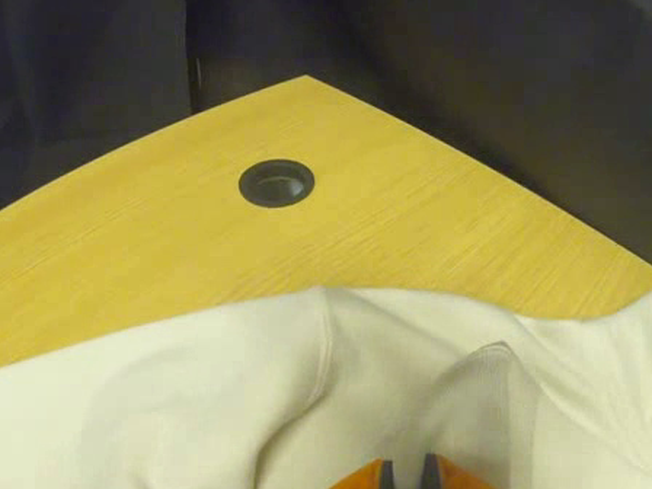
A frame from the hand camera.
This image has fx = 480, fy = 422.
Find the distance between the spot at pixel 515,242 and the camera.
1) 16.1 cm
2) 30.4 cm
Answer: 2
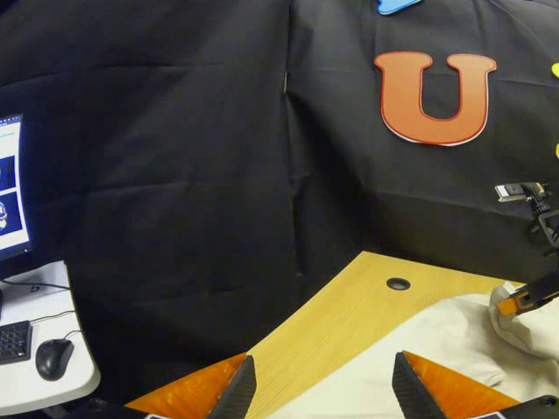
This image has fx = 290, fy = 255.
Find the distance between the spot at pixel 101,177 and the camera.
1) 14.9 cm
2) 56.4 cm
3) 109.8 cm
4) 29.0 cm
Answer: 2
